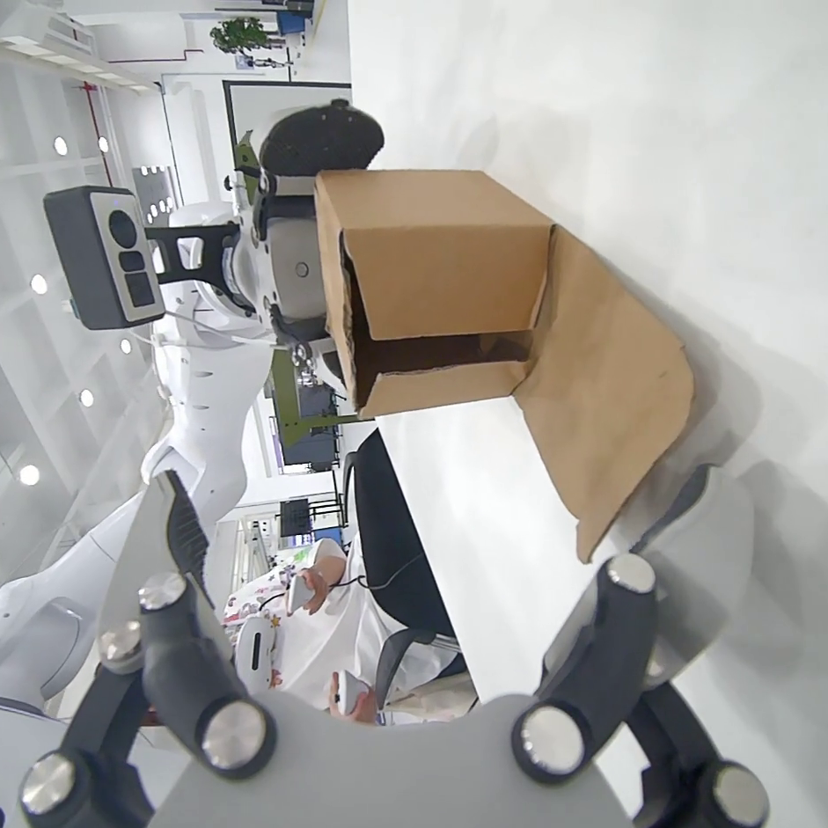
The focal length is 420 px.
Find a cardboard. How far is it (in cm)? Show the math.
Location: (457, 295)
Opposite edges: (429, 407), (554, 224)
Size in pixels = √((554 − 429)² + (407 − 224)²) = 222 px
Actual size ≈ 8.4 cm
Distance = focal length × actual size / size in pixels = 420 × 8.4 / 222 = 15.9 cm
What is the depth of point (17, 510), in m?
3.840
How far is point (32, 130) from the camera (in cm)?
399.4
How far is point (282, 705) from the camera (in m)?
0.064
